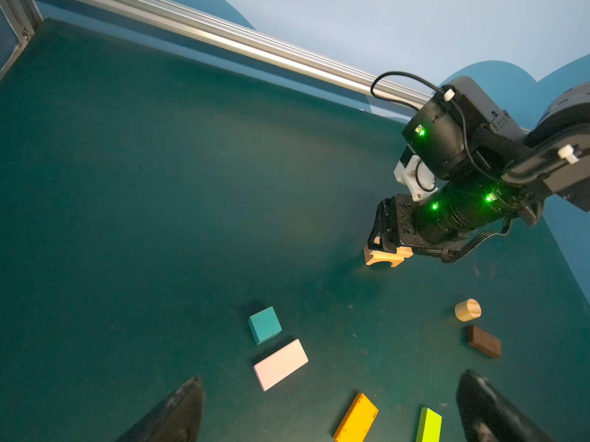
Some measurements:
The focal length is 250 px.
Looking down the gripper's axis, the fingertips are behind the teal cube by one hundred sixty-three millimetres.
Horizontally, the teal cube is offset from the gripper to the left.
